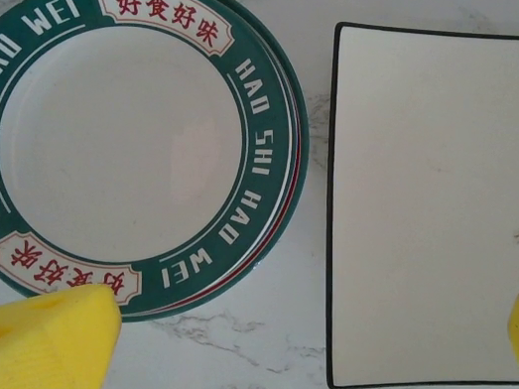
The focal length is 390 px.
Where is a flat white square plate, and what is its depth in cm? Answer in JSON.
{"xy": [471, 209], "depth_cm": 24.9}
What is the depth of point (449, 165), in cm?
25.1
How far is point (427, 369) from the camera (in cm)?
24.0
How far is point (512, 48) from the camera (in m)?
0.259
